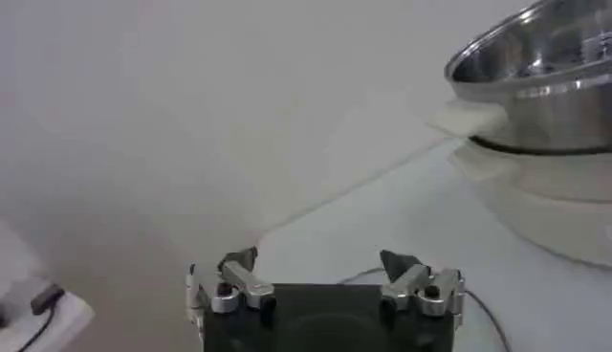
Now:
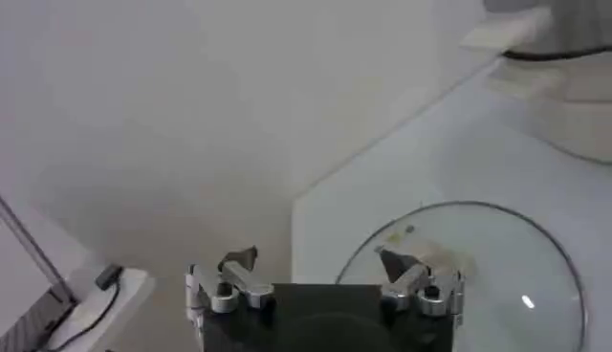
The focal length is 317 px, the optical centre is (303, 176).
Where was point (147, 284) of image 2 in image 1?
[84, 314]
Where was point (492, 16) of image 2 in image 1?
[457, 101]
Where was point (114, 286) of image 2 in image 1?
[48, 312]
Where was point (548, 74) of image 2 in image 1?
[504, 163]
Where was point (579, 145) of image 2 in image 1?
[531, 232]
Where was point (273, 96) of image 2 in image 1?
[255, 132]
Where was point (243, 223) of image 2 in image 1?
[208, 253]
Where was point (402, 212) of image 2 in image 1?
[363, 269]
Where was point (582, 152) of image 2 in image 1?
[534, 239]
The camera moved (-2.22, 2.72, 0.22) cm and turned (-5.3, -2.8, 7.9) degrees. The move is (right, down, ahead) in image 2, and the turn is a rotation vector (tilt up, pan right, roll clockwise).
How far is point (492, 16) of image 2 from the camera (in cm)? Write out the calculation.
Match in image 1: (457, 101)
Lens distortion: small
With the camera's turn undone = (457, 101) rotated by (5.3, 2.8, -7.9) degrees = (467, 44)
Shift in y = 44 - 16 = 28 px
Pixels from centre = 44 - 176 = -132 px
Depth = (focal length * move down - pixels from centre * move ahead) / shift = (317 * 2.72 - (-132) * 0.22) / 28 = (862.24 - (-29.04)) / 28 = 891.28 / 28 = 31.8 cm
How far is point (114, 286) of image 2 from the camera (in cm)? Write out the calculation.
Match in image 1: (48, 312)
Lens distortion: small
With the camera's turn undone = (48, 312) rotated by (5.3, 2.8, -7.9) degrees = (99, 304)
Shift in y = 304 - 286 = 18 px
Pixels from centre = 304 - 176 = 128 px
Depth = (focal length * move down - pixels from centre * move ahead) / shift = (317 * 2.72 - 128 * 0.22) / 18 = (862.24 - 28.16) / 18 = 834.08 / 18 = 46.3 cm
